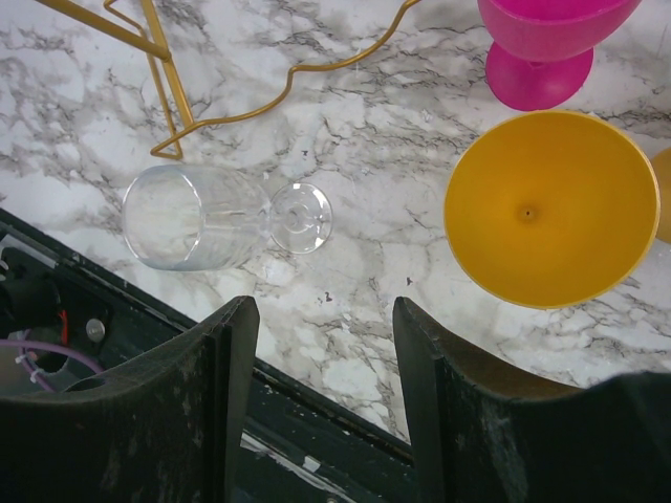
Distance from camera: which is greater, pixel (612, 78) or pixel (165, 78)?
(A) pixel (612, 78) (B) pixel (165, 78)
B
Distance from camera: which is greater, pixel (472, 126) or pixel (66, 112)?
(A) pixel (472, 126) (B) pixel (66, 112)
B
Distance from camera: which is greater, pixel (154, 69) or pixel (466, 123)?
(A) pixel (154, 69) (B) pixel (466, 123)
A
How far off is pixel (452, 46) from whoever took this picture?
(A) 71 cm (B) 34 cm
B
